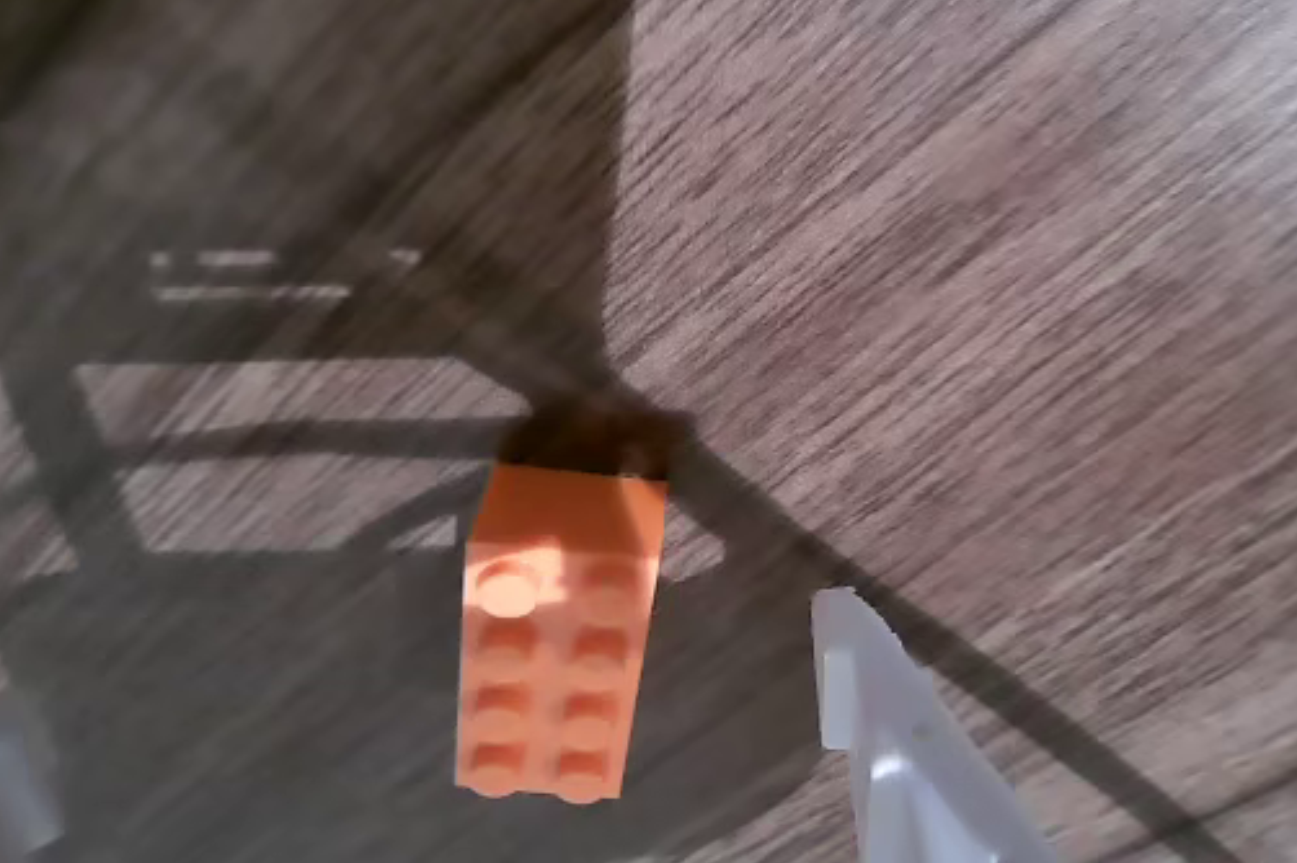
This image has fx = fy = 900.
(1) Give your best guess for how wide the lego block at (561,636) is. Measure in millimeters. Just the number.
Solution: 17
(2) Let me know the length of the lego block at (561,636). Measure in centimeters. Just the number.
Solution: 3.5
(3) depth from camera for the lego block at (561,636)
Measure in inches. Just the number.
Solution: 3.4
